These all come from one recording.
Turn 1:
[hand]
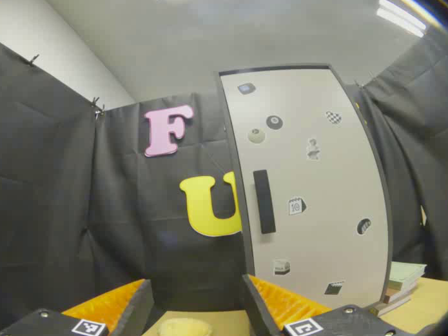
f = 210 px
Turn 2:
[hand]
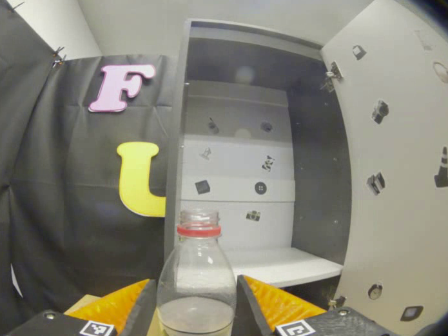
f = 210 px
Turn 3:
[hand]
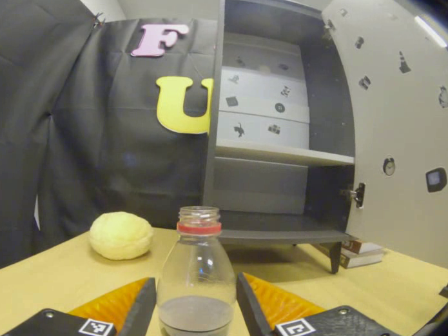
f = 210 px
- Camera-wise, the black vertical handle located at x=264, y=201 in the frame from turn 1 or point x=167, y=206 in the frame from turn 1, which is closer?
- The black vertical handle located at x=264, y=201 in the frame from turn 1
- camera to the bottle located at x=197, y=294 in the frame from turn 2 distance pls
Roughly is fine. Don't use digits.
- One hundred seven millimetres
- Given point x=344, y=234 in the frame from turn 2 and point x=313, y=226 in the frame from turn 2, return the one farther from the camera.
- Point x=313, y=226 in the frame from turn 2
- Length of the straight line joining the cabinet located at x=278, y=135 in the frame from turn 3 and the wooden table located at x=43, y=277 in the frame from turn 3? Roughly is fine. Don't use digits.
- Eight hundred thirty-two millimetres
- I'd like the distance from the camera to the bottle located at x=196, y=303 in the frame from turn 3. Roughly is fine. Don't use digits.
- One hundred five millimetres
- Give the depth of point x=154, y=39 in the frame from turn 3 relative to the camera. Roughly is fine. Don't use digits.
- Eight hundred seventy-seven millimetres
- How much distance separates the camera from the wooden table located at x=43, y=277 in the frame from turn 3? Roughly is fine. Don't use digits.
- Two hundred fifty millimetres
